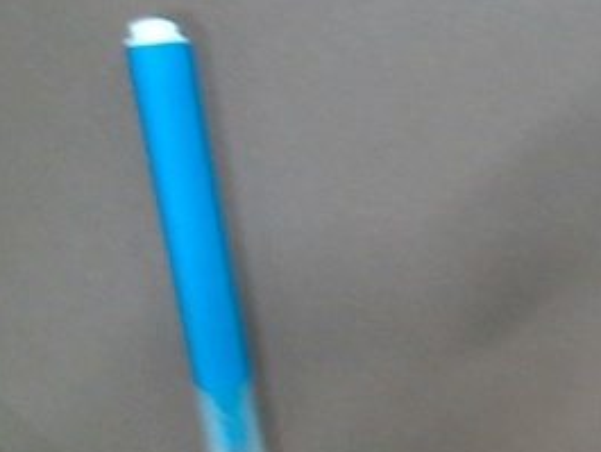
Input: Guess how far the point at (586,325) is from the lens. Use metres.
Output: 0.235 m
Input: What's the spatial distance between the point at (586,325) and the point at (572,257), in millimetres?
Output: 20 mm
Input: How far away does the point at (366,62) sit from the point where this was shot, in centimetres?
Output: 23.4 cm
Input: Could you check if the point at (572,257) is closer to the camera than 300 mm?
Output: Yes
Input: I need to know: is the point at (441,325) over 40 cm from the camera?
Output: No
